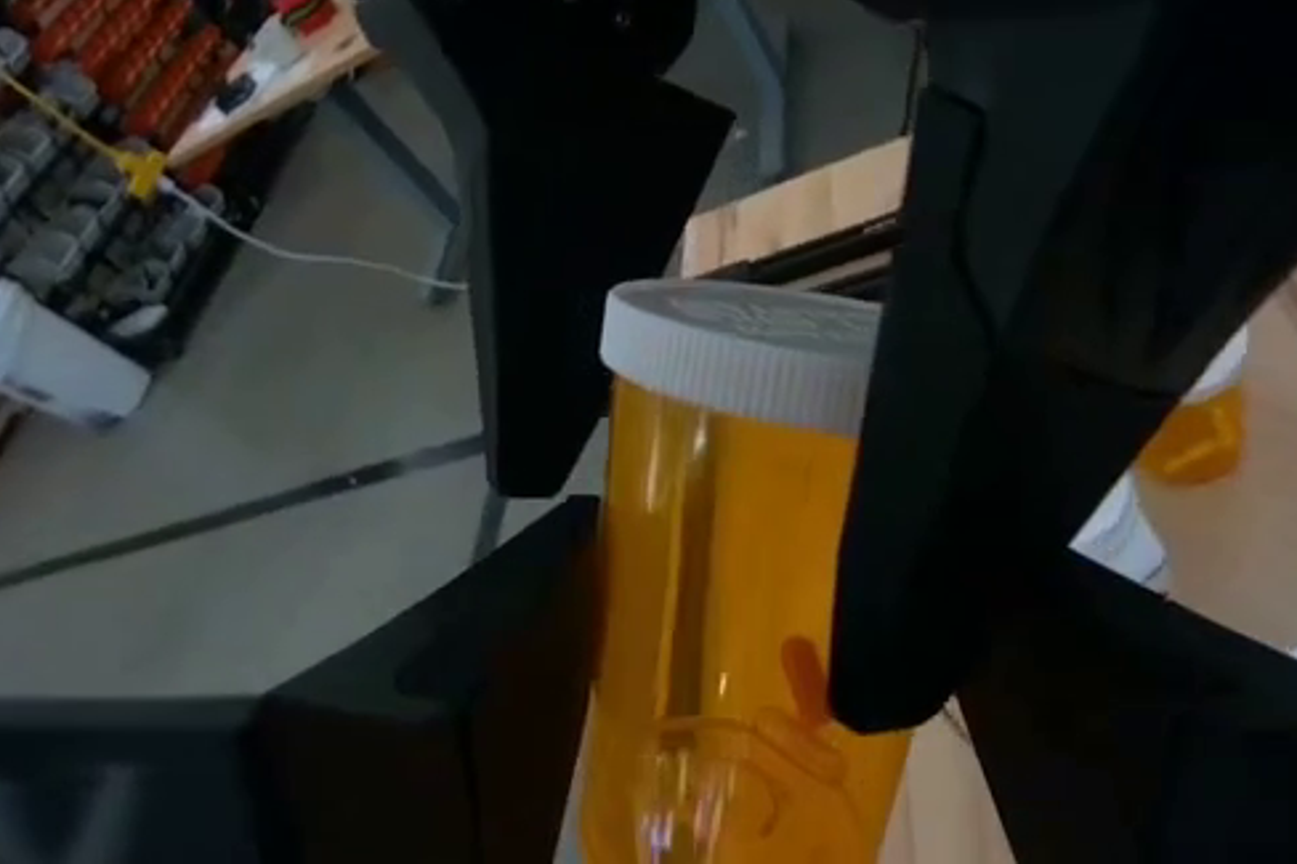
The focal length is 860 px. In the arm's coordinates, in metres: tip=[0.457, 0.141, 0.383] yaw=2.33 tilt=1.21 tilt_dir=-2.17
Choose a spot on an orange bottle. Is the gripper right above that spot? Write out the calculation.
Orange bottle: at (734, 602)
Spot straight below the gripper: (779, 543)
Error right in the picture ≈ 0.003 m
Error up in the picture ≈ -0.019 m
Picture right, in the arm's axes = (cos(yaw), sin(yaw)) = (cos(2.33), sin(2.33)) = (-0.688, 0.725)
Picture up, in the arm's axes = (-sin(yaw), cos(yaw)) = (-0.725, -0.688)
Move = error right * picture right + error up * picture up = 0.003 * (-0.688, 0.725) + (-0.019) * (-0.725, -0.688) = (0.012, 0.015) m
Target = tip + move = (0.457, 0.141) + (0.012, 0.015) = (0.469, 0.156) m
Length of the move = sqrt(0.012^2 + 0.015^2) = 0.019 m
Lined up (within 0.02 m)? 0.019 < 0.02, so yes
